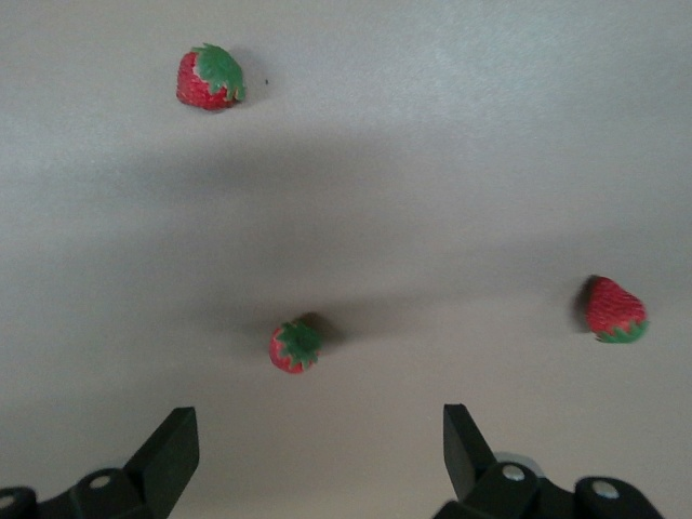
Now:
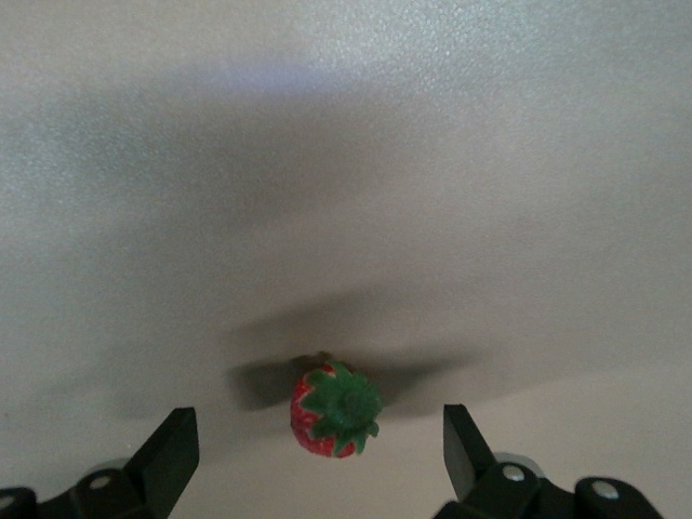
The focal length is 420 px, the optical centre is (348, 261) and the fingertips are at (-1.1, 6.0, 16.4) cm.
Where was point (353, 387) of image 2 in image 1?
[305, 333]
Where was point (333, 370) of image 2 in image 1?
[296, 324]
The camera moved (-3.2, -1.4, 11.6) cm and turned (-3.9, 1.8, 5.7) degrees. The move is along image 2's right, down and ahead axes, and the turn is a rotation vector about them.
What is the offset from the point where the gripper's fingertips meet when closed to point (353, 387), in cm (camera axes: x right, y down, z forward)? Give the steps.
Match in image 1: (305, 333)
Lens distortion: small
With the camera's turn undone = (305, 333) rotated by (3.9, -1.8, -5.7) degrees = (298, 309)
Parallax in y = 309 - 387 = -78 px
Pixels from centre = 309 - 261 = 48 px
Depth = (focal length × move down - pixels from centre × move ahead) / parallax = (420 × (-1.4) - 48 × 11.6) / (-78) = (-588 - 556.8) / (-78) = -1144.8 / (-78) = 14.7 cm
Right of the camera = (x - centre x) × depth / focal length = (353 - 348) × 14.7 / 420 = 0.2 cm
Down from the camera = (y - centre y) × depth / focal length = (387 - 261) × 14.7 / 420 = 4.4 cm
Offset = (right, down, depth) - fingertips = (0.2, 4.4, 14.7) - (-1.1, 6.0, 16.4) = (1.3, -1.6, -1.7) cm
Between the fingers? maybe
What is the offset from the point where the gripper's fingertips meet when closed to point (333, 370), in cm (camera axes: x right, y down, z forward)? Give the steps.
Match in image 1: (296, 324)
Lens distortion: small
With the camera's turn undone = (296, 324) rotated by (3.9, -1.8, -5.7) degrees = (288, 301)
Parallax in y = 301 - 370 = -69 px
Pixels from centre = 301 - 261 = 40 px
Depth = (focal length × move down - pixels from centre × move ahead) / parallax = (420 × (-1.4) - 40 × 11.6) / (-69) = (-588 - 464) / (-69) = -1052 / (-69) = 15.2 cm
Right of the camera = (x - centre x) × depth / focal length = (333 - 348) × 15.2 / 420 = -0.5 cm
Down from the camera = (y - centre y) × depth / focal length = (370 - 261) × 15.2 / 420 = 3.9 cm
Offset = (right, down, depth) - fingertips = (-0.5, 3.9, 15.2) - (-1.1, 6.0, 16.4) = (0.6, -2.1, -1.2) cm
Between the fingers? no
